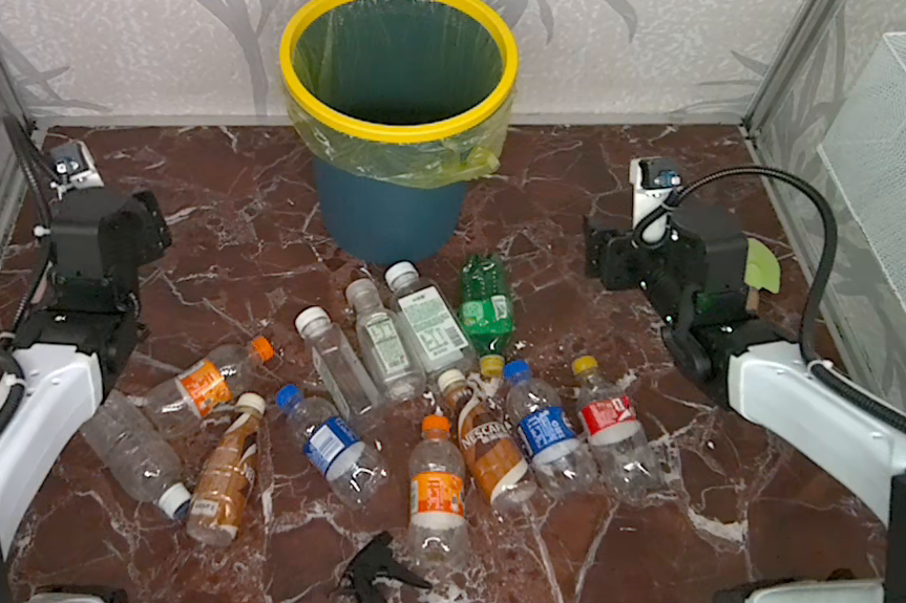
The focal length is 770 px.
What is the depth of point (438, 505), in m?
0.801
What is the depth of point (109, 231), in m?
0.649
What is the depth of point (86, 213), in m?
0.645
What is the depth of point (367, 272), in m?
1.059
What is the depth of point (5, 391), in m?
0.547
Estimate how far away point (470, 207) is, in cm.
113.3
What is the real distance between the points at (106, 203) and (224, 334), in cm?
38.5
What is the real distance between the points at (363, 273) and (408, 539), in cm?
35.3
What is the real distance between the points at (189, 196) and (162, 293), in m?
0.165
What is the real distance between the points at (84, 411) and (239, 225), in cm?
54.4
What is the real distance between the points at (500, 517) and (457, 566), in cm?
8.0
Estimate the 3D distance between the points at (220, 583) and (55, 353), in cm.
37.3
